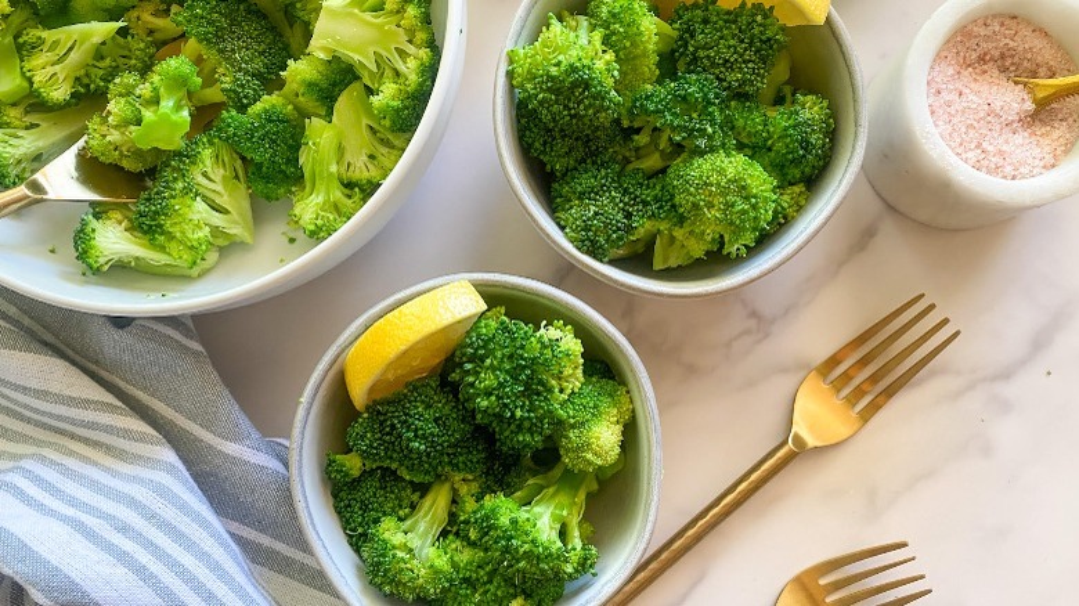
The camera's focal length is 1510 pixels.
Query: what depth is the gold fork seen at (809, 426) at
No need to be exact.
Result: 55 centimeters
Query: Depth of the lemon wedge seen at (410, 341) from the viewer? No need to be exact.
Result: 48 centimeters
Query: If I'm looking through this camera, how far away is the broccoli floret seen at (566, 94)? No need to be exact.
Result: 50 centimeters
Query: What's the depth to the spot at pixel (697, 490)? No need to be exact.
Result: 56 centimeters
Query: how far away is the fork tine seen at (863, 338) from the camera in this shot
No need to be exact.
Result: 55 centimeters
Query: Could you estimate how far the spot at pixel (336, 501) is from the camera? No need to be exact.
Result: 51 centimeters
